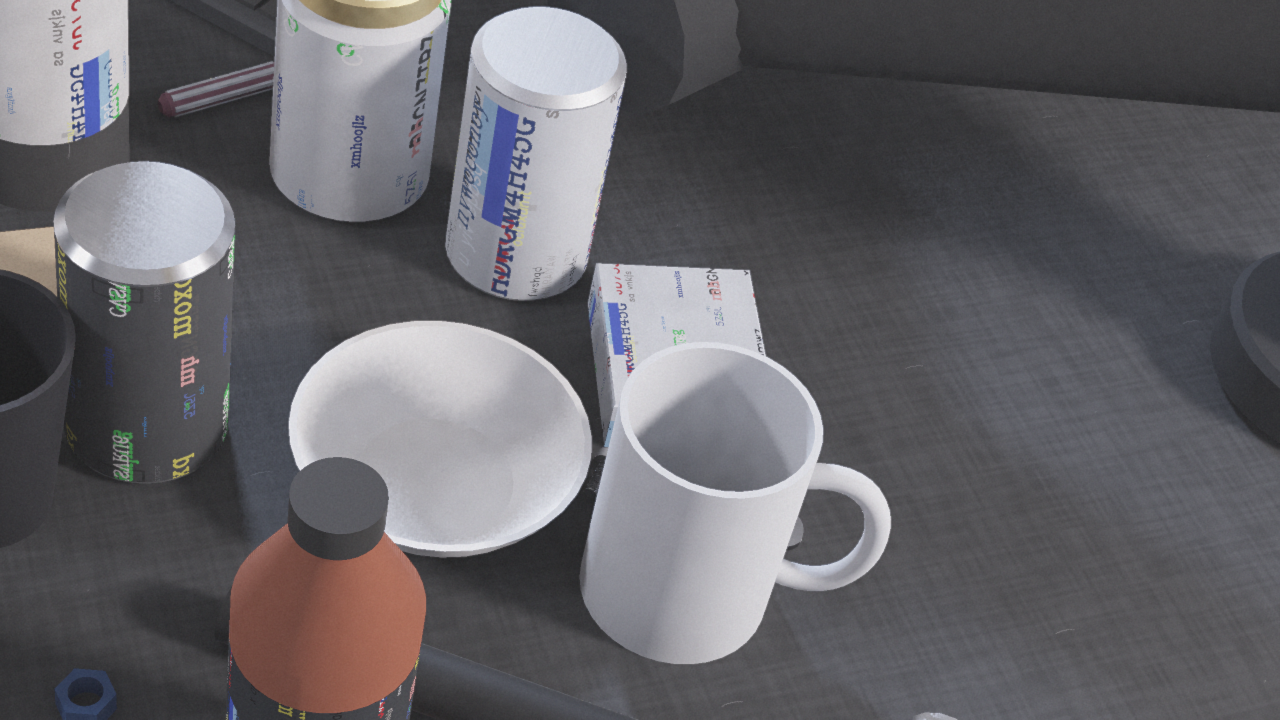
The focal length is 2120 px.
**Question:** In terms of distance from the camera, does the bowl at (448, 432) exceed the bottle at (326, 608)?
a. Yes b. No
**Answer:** a

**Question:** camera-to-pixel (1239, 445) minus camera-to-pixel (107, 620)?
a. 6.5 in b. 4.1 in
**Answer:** a

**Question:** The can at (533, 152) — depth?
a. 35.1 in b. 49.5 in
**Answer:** a

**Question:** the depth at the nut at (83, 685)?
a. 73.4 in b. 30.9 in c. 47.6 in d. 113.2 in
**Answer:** b

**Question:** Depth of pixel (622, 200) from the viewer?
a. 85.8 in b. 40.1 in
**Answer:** b

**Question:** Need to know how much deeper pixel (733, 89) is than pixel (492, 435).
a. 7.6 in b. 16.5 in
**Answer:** a

